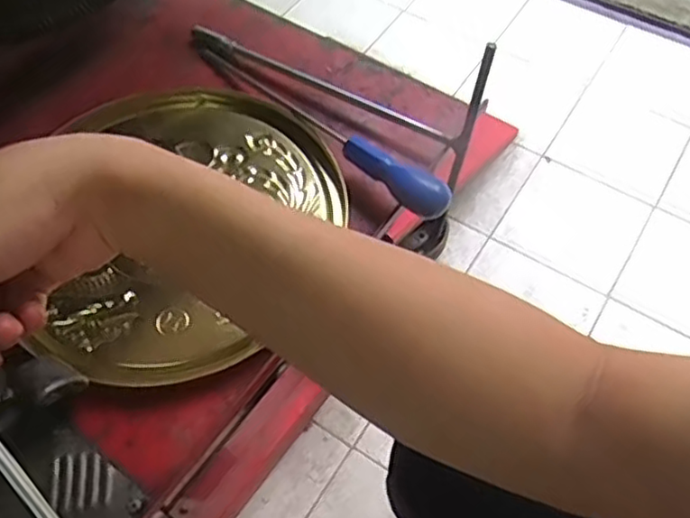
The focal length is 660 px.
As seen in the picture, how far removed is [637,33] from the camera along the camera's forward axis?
1193mm

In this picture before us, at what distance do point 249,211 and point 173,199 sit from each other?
0.032 m

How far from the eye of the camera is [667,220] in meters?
1.031

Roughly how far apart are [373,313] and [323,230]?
0.044 meters

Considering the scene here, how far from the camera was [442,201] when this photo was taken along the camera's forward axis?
0.459m

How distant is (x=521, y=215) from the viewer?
1027 mm

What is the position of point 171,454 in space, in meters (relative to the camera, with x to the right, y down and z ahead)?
(-0.106, 0.119, 0.402)

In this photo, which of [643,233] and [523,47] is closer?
[643,233]

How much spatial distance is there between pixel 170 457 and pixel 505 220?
74.0 cm

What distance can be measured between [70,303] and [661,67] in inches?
43.85

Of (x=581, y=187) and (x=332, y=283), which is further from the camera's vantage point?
(x=581, y=187)

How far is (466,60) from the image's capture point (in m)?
1.151

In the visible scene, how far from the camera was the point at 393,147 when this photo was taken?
20.82 inches

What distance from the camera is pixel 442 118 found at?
1.742ft

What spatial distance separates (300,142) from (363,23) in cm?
81.8

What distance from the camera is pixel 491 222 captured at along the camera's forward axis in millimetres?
1010

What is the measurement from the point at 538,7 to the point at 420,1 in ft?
0.718

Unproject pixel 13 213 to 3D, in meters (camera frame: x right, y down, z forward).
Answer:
(-0.128, -0.018, 0.255)

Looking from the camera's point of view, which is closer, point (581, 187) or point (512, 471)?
point (512, 471)

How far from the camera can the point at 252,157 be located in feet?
1.702

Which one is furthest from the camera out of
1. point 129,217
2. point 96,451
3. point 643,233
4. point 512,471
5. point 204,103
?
point 643,233

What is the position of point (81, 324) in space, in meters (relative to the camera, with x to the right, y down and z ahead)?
(-0.178, 0.044, 0.445)

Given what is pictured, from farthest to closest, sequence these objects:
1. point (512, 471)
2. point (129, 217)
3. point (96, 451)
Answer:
1. point (96, 451)
2. point (512, 471)
3. point (129, 217)
